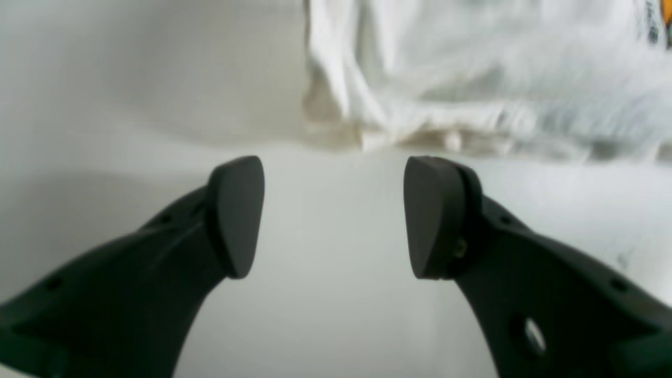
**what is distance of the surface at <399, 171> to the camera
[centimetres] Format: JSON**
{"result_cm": 18.1}

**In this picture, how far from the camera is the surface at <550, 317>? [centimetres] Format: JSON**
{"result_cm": 5.9}

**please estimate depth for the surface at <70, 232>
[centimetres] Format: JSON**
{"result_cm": 16.1}

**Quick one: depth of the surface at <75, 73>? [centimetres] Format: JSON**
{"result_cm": 16.1}

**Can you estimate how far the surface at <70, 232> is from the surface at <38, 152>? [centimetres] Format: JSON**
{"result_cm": 4.9}

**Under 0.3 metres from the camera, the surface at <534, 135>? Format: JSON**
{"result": true}

